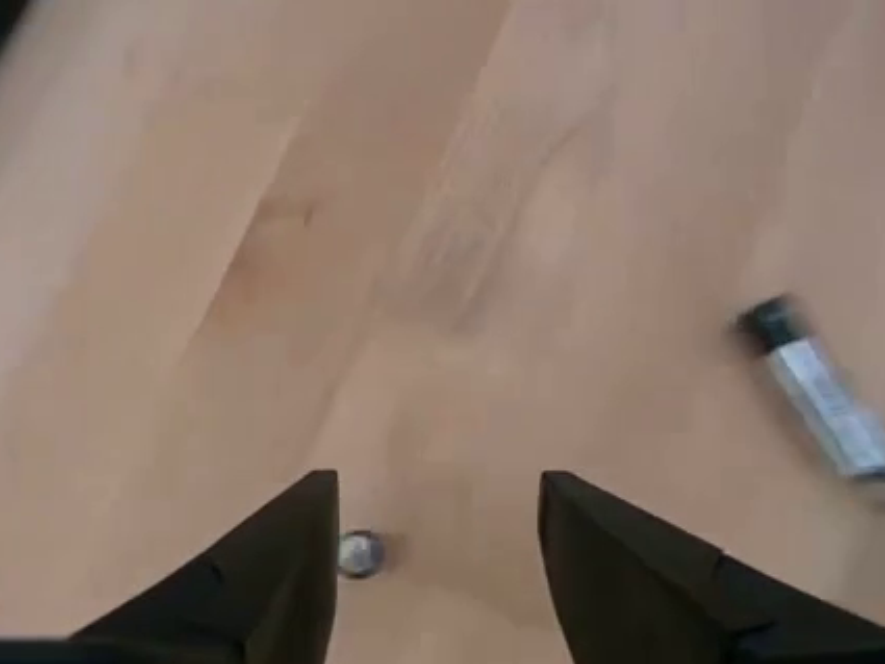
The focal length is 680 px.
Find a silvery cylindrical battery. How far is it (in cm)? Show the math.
Location: (848, 429)
Edges: (759, 305), (876, 472)
Size in the image = sqrt((876 - 759)^2 + (472 - 305)^2) = 204 px
Real size: about 5.0 cm
Depth = focal length * real size / size in the image = 680 * 5.0 / 204 = 16.7 cm
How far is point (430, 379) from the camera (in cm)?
19.3
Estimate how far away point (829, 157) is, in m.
0.194
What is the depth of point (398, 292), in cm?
20.0
